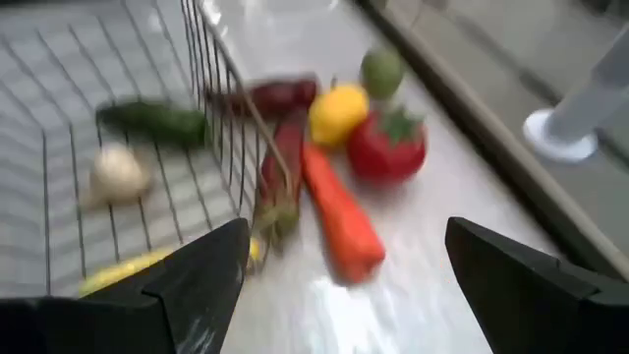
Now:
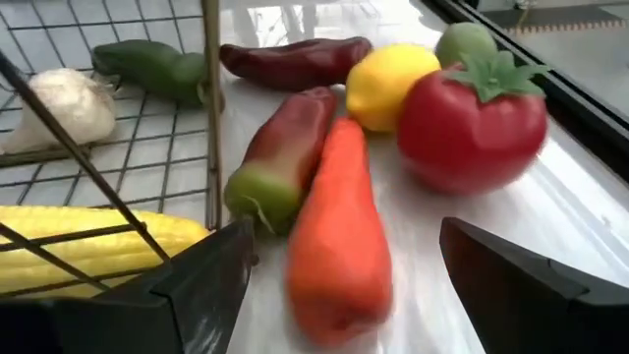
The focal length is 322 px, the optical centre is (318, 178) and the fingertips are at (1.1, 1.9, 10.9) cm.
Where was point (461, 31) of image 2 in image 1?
[378, 56]
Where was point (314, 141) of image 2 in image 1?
[299, 168]
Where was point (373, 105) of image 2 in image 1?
[329, 137]
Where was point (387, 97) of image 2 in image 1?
[337, 132]
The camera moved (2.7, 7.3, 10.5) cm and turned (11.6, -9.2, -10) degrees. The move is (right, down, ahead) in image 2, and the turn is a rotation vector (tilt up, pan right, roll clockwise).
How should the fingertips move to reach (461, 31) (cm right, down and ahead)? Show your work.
Same point in image 1: (378, 56)
Lens distortion: small
Corrected for the turn = (378, 56) rotated by (-11.6, 9.2, 10) degrees = (444, 138)
Shift in y = 138 − 31 = 107 px
Pixels from centre = 138 − 178 = -40 px
Depth = (focal length × move down − pixels from centre × move ahead) ÷ shift = (322 × 7.3 − (-40) × 10.5) ÷ 107 = (2350.6 − (-420)) ÷ 107 = 2770.6 ÷ 107 = 25.9 cm
Right of the camera = (x − centre x) × depth ÷ focal length = (461 − 318) × 25.9 ÷ 322 = 11.5 cm
Down from the camera = (y − centre y) × depth ÷ focal length = (31 − 178) × 25.9 ÷ 322 = -11.8 cm
Offset = (right, down, depth) − fingertips = (11.5, -11.8, 25.9) − (1.1, 1.9, 10.9) = (10.4, -13.7, 15.0) cm
Would the fingertips close on that exact spot? no
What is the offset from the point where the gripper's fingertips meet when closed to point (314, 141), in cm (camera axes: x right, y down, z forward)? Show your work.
Same point in image 1: (299, 168)
Lens distortion: small
Corrected for the turn = (299, 168) rotated by (-11.6, 9.2, 10) degrees = (347, 235)
Shift in y = 235 − 141 = 94 px
Pixels from centre = 235 − 178 = 57 px
Depth = (focal length × move down − pixels from centre × move ahead) ÷ shift = (322 × 7.3 − 57 × 10.5) ÷ 94 = (2350.6 − 598.5) ÷ 94 = 1752.1 ÷ 94 = 18.6 cm
Right of the camera = (x − centre x) × depth ÷ focal length = (314 − 318) × 18.6 ÷ 322 = -0.2 cm
Down from the camera = (y − centre y) × depth ÷ focal length = (141 − 178) × 18.6 ÷ 322 = -2.1 cm
Offset = (right, down, depth) − fingertips = (-0.2, -2.1, 18.6) − (1.1, 1.9, 10.9) = (-1.3, -4.0, 7.7) cm
Would the fingertips close on that exact spot? no
